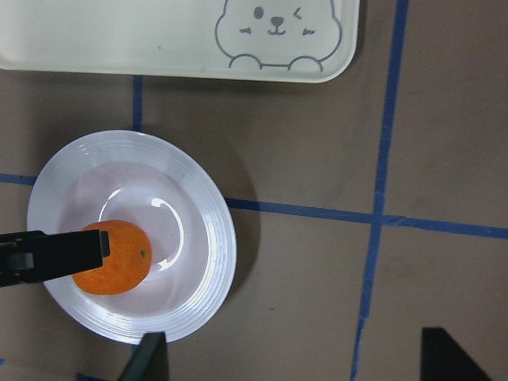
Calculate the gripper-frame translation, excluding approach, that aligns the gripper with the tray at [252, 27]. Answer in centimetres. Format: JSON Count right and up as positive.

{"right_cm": -2.2, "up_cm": 18.3}

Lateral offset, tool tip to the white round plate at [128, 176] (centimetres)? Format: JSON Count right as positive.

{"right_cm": -14.6}

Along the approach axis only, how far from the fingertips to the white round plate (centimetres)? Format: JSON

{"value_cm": 25.8}

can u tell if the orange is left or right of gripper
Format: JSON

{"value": "left"}

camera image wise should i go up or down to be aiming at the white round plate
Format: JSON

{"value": "up"}

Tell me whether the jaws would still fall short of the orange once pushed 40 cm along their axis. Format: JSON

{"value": false}

